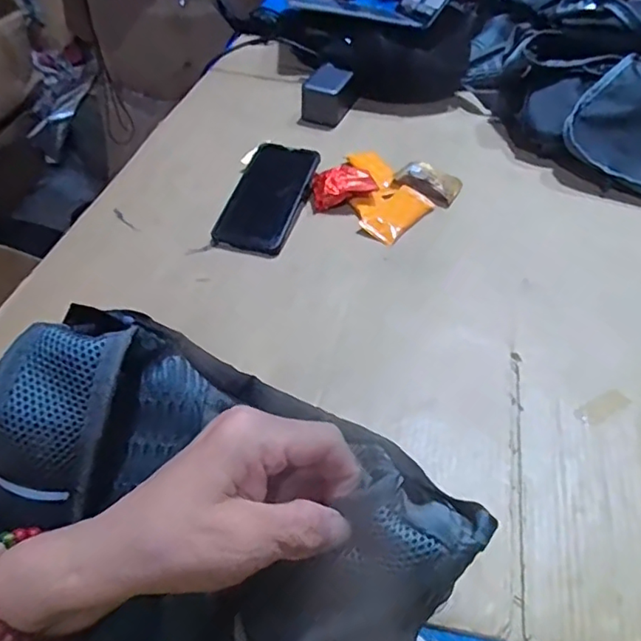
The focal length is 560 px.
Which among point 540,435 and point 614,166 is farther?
point 614,166

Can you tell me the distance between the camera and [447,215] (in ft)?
2.17

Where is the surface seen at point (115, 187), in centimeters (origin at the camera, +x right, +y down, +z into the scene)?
(-24.2, -15.6, 69.2)

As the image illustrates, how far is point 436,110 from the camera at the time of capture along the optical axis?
0.89 m

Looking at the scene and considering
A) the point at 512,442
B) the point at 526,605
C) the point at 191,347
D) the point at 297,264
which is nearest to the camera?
the point at 191,347

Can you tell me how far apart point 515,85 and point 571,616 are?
70.3 cm

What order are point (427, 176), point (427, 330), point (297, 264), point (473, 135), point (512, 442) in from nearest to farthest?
1. point (512, 442)
2. point (427, 330)
3. point (297, 264)
4. point (427, 176)
5. point (473, 135)

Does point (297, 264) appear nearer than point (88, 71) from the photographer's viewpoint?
Yes

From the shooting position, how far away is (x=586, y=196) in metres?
0.69

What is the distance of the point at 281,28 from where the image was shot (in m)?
1.05

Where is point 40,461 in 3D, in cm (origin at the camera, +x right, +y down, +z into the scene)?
(-13.6, 6.9, 27.9)

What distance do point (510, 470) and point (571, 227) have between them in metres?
0.35

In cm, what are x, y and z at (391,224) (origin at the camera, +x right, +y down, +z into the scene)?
(8.2, -10.8, 64.2)

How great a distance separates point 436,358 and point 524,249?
19.6 cm

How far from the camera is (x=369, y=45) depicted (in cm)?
86.4

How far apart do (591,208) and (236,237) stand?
42.7cm

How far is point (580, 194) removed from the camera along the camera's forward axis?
70.3 cm

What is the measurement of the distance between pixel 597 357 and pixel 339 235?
0.30 metres

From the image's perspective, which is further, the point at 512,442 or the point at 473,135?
the point at 473,135

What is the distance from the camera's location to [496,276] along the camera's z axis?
58.9 centimetres

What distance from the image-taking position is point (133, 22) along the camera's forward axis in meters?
1.34

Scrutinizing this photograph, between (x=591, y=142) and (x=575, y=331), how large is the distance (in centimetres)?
30.1

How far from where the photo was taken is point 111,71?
138.1cm
